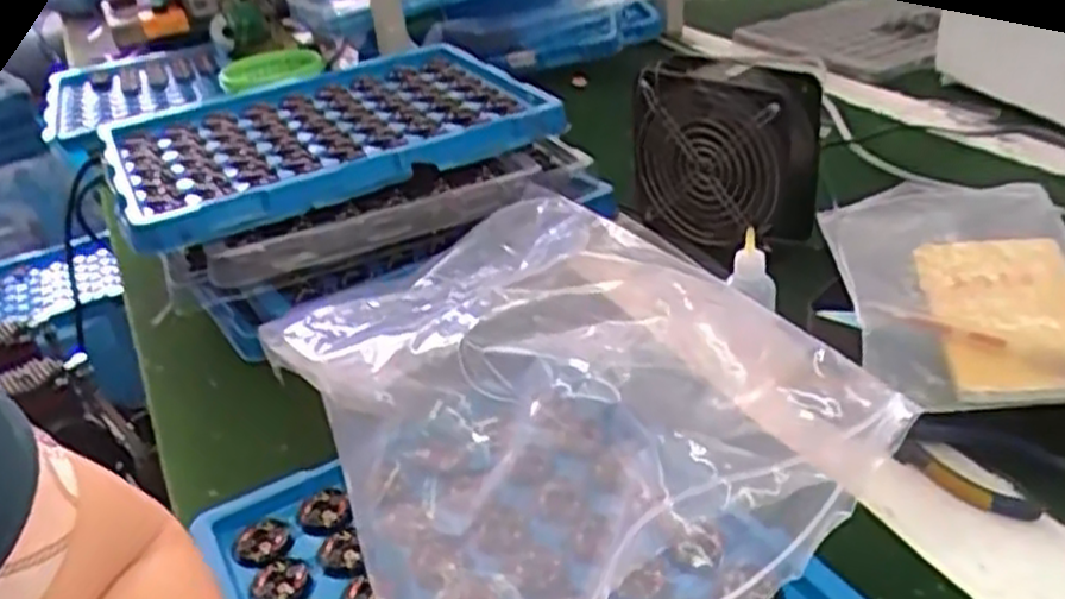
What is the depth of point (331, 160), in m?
0.823
